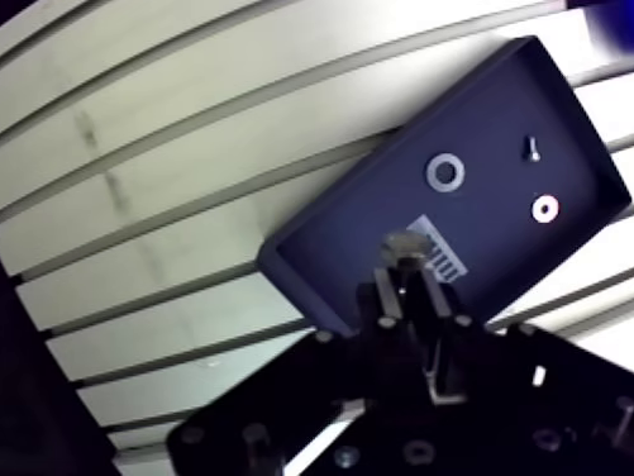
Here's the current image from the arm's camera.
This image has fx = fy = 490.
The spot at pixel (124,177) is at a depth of 295 mm.
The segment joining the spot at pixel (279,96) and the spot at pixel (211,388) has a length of 216 mm.
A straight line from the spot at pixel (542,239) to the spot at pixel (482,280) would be 49 mm long.
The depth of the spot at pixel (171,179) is 295 mm.
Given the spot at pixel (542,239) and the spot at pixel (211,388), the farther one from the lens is the spot at pixel (211,388).
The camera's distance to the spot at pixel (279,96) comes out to 277 mm.
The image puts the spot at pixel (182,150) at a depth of 289 mm.
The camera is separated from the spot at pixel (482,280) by 307 mm.
